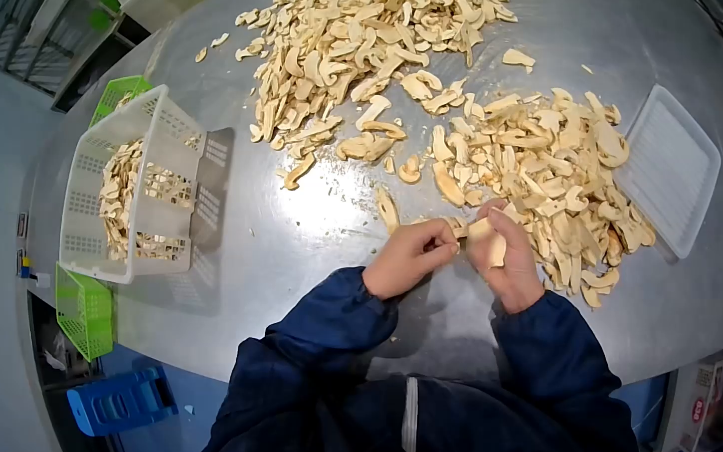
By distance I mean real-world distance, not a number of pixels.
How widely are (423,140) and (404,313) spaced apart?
0.259 metres

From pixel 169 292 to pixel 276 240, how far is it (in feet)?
1.006

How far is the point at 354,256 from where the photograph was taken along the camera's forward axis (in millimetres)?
457

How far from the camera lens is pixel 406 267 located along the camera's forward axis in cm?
33.1

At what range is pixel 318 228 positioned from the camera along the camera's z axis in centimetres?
47.9

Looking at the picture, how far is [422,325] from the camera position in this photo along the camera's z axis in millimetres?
412

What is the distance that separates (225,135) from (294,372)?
19.01 inches

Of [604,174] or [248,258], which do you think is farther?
[248,258]

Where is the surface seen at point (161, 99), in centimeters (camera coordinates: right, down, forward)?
(-35.9, -22.3, 42.7)

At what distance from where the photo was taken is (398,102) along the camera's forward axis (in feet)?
1.544

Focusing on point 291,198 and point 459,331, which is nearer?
point 459,331

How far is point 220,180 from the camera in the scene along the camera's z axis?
1.822ft

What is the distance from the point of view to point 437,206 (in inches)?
16.99

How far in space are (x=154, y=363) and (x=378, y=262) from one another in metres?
2.011

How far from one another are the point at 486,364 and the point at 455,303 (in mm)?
101

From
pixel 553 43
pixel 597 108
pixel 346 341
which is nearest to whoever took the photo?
pixel 346 341

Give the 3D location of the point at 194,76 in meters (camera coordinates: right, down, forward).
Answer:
(-0.444, -0.389, 0.648)

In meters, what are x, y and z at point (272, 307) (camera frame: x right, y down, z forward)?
(-0.148, 0.132, 0.481)

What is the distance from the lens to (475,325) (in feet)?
1.280

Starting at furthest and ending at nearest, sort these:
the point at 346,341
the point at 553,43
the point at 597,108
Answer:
the point at 553,43, the point at 597,108, the point at 346,341

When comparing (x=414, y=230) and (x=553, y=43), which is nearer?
(x=414, y=230)

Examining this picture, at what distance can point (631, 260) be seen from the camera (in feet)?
1.070

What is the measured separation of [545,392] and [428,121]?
41.9 centimetres
